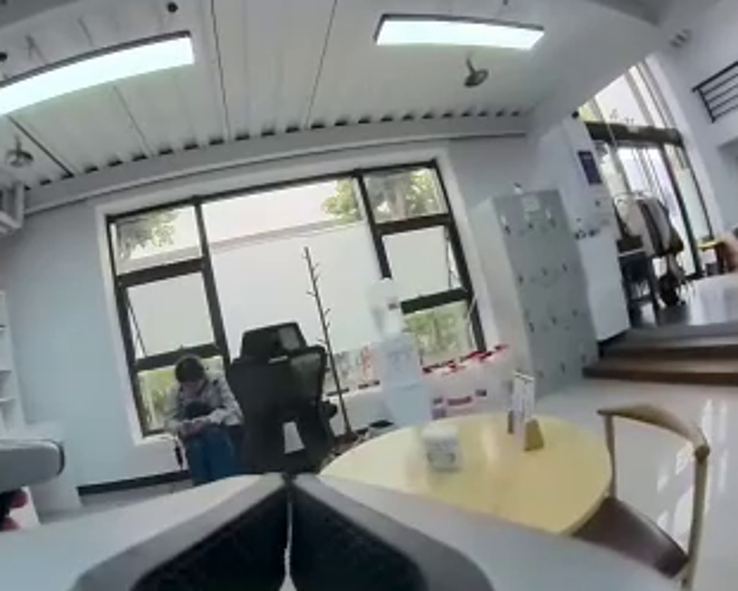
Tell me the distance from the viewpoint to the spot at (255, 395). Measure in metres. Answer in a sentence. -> From where the picture was taken, the spot at (255, 395) is about 1.69 m away.
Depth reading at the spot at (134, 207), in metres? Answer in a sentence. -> Along the camera's viewing axis, the spot at (134, 207) is 3.01 m out.
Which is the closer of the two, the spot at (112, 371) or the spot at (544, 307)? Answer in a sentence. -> Of the spot at (112, 371) and the spot at (544, 307), the shallower in depth is the spot at (112, 371).
